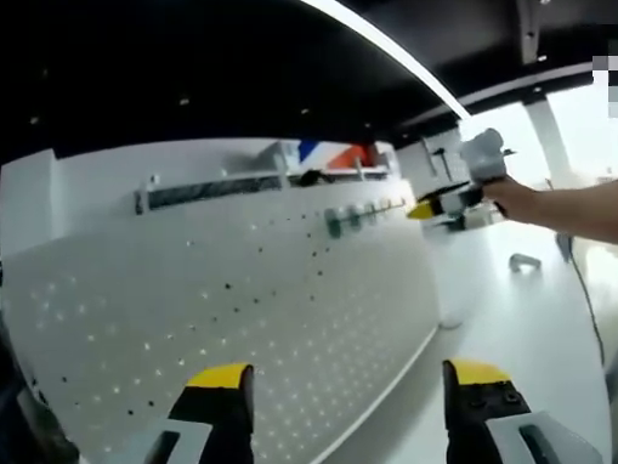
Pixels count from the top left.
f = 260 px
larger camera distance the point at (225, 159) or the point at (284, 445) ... The point at (225, 159).
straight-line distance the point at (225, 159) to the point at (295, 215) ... 294.3cm.
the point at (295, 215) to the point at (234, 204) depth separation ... 5.4cm.
